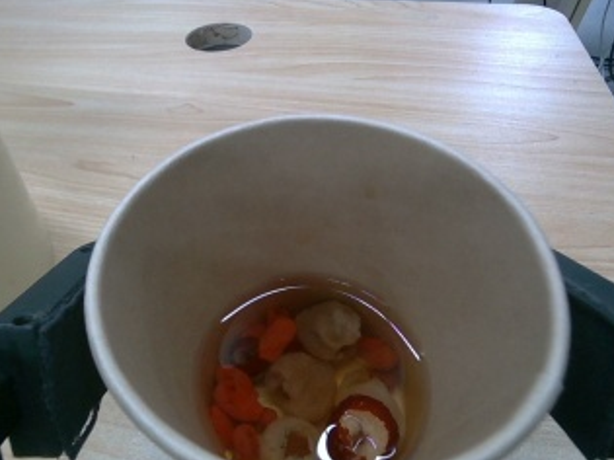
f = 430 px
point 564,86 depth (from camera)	0.261 meters.
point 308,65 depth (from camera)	0.279 meters.
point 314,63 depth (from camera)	0.281 meters.
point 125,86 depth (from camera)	0.262 meters.
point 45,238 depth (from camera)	0.167 meters.
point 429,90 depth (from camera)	0.257 meters.
